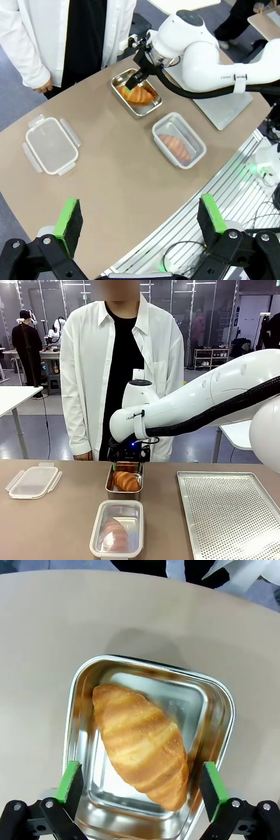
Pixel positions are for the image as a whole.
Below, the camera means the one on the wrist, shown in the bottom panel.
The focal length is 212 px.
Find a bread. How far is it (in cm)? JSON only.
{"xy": [142, 746], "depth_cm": 16.8}
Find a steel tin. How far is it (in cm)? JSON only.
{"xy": [221, 712], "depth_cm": 16.8}
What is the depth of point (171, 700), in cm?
20.2
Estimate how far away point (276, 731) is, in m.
0.200
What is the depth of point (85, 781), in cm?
22.5
